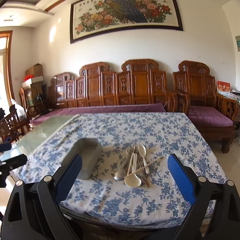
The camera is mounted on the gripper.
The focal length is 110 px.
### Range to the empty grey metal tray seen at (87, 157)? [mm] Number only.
489

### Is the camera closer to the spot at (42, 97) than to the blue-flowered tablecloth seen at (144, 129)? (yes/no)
no

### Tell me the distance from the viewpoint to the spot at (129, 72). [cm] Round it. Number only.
151

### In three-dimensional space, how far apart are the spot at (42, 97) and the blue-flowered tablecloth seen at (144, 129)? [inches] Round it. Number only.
77

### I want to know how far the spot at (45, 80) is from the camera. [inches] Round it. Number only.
75

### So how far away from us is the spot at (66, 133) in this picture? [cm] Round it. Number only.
72

